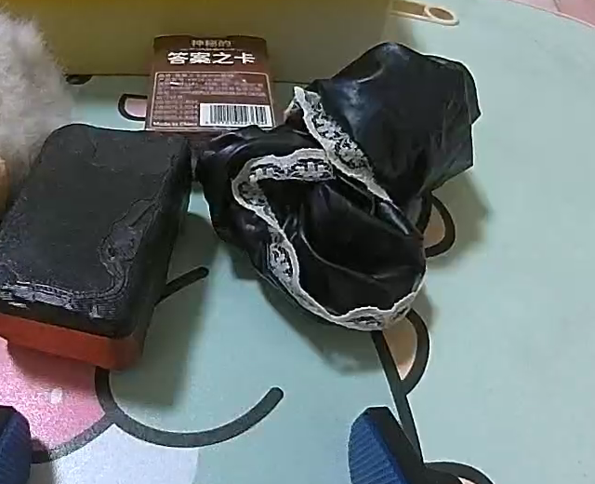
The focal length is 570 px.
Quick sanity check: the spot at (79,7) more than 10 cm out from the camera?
yep

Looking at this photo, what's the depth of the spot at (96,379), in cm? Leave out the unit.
12.8

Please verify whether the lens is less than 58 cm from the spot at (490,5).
yep

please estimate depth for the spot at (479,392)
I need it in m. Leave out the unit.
0.146

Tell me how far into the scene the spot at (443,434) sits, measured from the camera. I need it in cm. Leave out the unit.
13.7

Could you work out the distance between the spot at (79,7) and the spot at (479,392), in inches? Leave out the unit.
6.8

